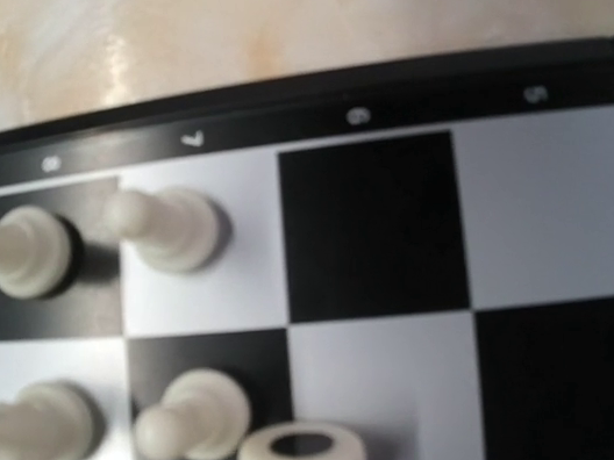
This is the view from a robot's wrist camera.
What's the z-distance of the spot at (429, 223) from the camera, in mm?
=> 100 mm
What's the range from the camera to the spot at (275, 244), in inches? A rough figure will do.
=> 4 in
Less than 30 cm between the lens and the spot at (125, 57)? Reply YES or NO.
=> YES
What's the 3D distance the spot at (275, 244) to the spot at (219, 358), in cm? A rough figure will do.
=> 2 cm
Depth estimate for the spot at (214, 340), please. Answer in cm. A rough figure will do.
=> 10 cm
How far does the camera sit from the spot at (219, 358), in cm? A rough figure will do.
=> 10 cm
